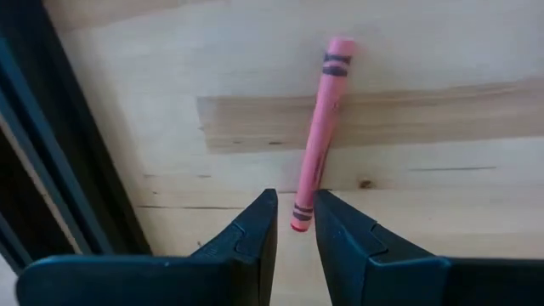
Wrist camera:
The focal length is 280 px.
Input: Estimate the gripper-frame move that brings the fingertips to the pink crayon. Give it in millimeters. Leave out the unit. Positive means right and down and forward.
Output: +8, -30, +2
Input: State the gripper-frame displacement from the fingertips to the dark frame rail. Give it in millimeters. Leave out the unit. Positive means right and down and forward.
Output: -98, -18, +8
